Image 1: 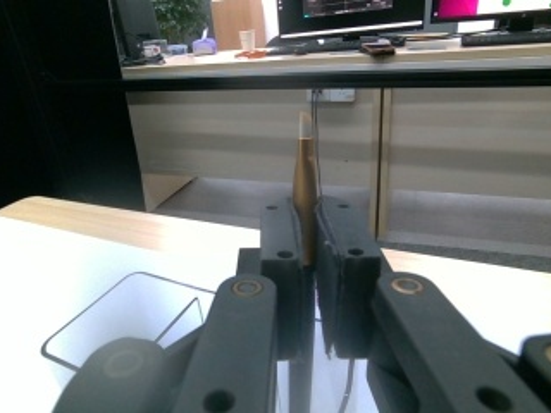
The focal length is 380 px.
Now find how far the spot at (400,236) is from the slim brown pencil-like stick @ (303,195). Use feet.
The spot at (400,236) lies at a distance from the slim brown pencil-like stick @ (303,195) of about 5.3 feet.
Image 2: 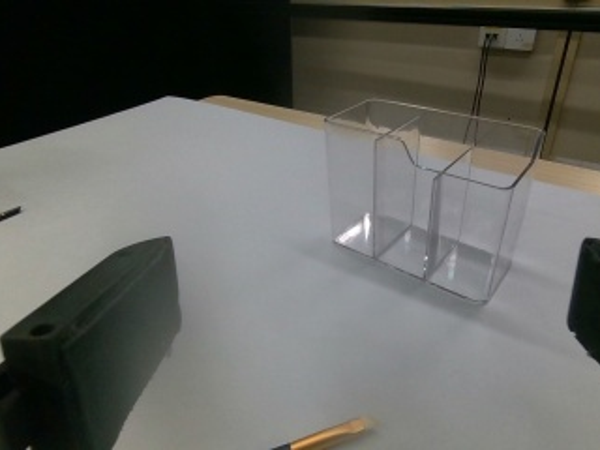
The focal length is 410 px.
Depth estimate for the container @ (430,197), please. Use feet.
The z-distance from the camera to the container @ (430,197) is 0.8 feet.
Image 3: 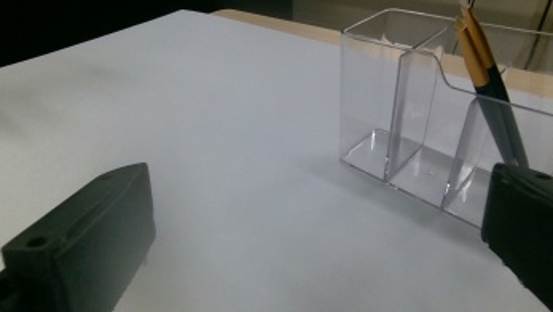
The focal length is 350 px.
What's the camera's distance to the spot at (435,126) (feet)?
Seen from the camera, the spot at (435,126) lies at a depth of 0.6 feet.
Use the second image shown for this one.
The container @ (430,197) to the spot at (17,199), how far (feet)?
The segment joining the container @ (430,197) and the spot at (17,199) has a length of 1.4 feet.
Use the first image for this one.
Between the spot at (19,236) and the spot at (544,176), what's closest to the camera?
Of the spot at (544,176) and the spot at (19,236), the one nearer the lens is the spot at (19,236).
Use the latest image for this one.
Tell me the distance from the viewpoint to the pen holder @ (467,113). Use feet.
The pen holder @ (467,113) appears at a camera distance of 0.6 feet.
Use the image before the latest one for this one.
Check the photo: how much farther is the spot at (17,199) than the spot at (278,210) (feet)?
Relative to the camera, the spot at (17,199) is deeper than the spot at (278,210) by 0.2 feet.
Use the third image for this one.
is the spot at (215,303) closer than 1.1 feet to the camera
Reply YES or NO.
YES
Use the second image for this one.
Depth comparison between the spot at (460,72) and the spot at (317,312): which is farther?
Comparing how far the spot at (460,72) and the spot at (317,312) are from the camera, the farther is the spot at (460,72).
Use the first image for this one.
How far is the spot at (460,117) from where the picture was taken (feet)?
The spot at (460,117) has a depth from the camera of 4.1 feet.
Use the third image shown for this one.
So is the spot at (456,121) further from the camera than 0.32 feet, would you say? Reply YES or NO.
YES
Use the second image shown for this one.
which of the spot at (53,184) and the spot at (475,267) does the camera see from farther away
For the spot at (53,184) versus the spot at (475,267), the deeper object is the spot at (53,184).
